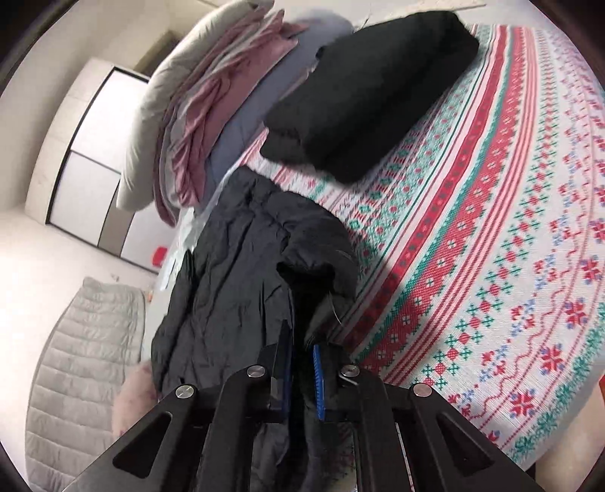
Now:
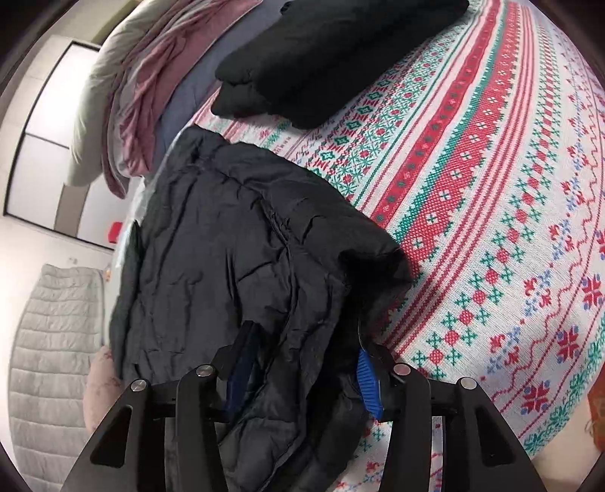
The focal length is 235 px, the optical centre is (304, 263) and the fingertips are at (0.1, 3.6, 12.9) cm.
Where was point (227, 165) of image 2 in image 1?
[275, 209]
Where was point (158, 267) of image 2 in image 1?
[214, 293]
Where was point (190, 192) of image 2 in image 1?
[246, 232]
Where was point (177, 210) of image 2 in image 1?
[235, 247]
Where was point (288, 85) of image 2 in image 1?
[331, 147]
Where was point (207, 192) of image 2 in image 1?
[258, 232]
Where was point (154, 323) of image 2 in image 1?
[205, 341]
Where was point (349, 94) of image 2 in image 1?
[382, 151]
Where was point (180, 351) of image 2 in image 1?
[229, 365]
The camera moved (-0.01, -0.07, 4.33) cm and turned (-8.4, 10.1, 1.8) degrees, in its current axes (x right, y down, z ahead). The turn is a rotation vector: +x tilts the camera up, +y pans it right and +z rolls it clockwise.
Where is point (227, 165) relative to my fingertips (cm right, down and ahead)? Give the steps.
Same point in image 1: (275, 209)
Lens distortion: too large to triangulate
Depth by eye: about 20.5 cm
Right of the camera: about -7.5 cm
Down from the camera: about -9.6 cm
From the fingertips = (right, down, depth) - fingertips = (-7.5, -9.6, 20.5) - (0.1, 3.6, 12.9) = (-7.6, -13.2, 7.6) cm
Between the fingers? no
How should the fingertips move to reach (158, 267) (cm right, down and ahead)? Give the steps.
Same point in image 1: (214, 293)
Lens distortion: too large to triangulate
Depth by eye: about 27.6 cm
Right of the camera: about -19.9 cm
Down from the camera: about 0.5 cm
From the fingertips = (right, down, depth) - fingertips = (-19.9, 0.5, 27.6) - (0.1, 3.6, 12.9) = (-20.0, -3.1, 14.7) cm
Between the fingers? no
